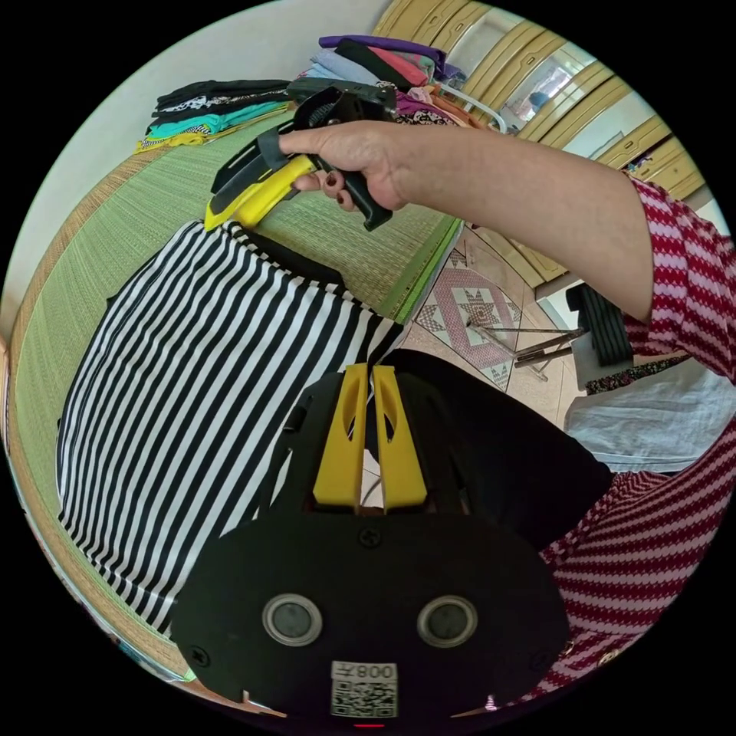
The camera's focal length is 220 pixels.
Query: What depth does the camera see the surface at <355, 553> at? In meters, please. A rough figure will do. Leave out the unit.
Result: 0.04
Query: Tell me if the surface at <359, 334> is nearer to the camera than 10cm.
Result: no
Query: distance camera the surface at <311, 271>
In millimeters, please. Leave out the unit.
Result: 200
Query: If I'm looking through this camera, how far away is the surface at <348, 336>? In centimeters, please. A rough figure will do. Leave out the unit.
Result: 19
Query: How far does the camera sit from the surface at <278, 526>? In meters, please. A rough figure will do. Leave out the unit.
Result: 0.05
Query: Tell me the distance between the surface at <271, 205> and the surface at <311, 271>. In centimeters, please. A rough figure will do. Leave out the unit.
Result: 13
